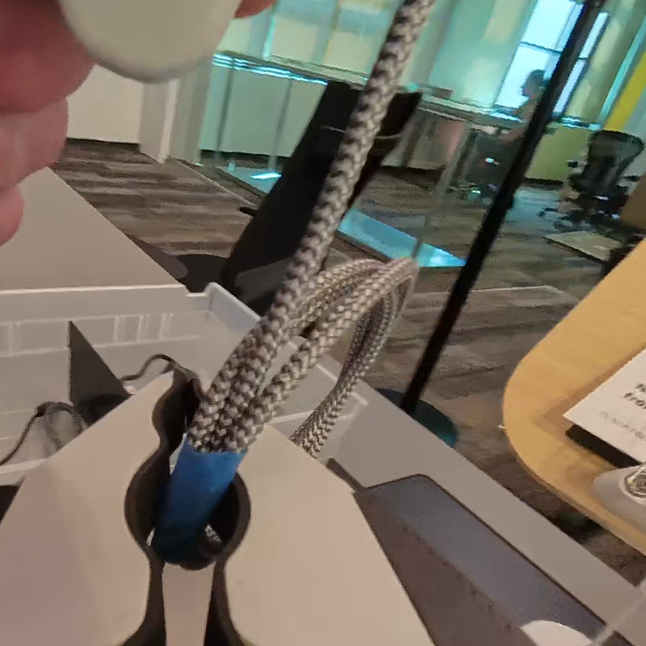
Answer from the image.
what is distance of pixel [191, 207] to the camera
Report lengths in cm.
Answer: 410.5 centimeters
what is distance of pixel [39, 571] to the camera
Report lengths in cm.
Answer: 6.8 centimeters
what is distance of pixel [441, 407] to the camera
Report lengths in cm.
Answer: 237.7 centimeters
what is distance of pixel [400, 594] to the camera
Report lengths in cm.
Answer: 7.6 centimeters
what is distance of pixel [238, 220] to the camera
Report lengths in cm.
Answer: 409.0 centimeters
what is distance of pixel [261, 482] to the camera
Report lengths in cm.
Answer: 9.4 centimeters
